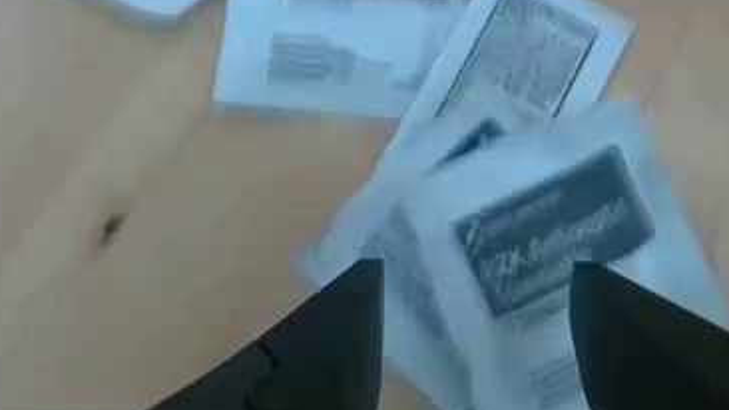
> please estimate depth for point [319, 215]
about 12.3 cm
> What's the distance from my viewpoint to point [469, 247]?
about 11.8 cm
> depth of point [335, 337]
about 7.7 cm
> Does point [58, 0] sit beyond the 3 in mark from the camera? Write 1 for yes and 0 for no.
1
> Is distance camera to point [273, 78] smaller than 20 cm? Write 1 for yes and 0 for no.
1
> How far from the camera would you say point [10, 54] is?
about 12.9 cm
